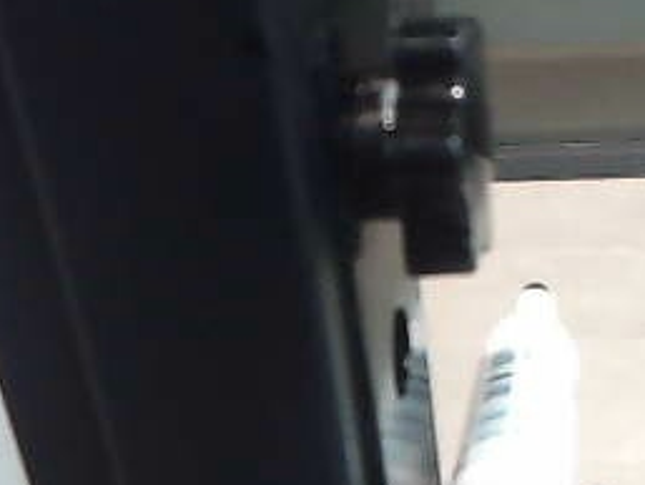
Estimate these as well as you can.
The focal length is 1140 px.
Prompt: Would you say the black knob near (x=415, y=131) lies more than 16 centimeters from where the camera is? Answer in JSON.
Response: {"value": false}

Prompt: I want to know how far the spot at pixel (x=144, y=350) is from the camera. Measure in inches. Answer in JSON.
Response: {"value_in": 3.7}

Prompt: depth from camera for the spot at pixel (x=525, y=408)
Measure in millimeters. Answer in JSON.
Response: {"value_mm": 143}

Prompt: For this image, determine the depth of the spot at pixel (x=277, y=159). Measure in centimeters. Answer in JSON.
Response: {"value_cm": 8.4}

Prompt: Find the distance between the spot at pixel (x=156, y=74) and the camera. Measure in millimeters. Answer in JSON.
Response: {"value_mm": 82}

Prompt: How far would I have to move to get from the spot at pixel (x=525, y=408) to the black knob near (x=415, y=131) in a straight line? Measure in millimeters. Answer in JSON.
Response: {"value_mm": 62}

